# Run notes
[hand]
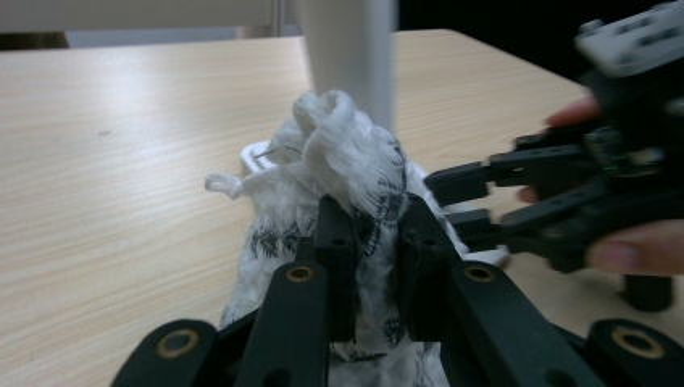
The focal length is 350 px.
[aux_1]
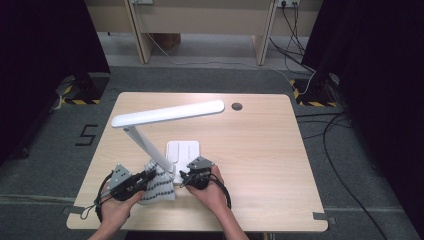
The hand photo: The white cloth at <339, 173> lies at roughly 4 in from the camera.
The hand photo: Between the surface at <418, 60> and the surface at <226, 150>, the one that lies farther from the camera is the surface at <418, 60>.
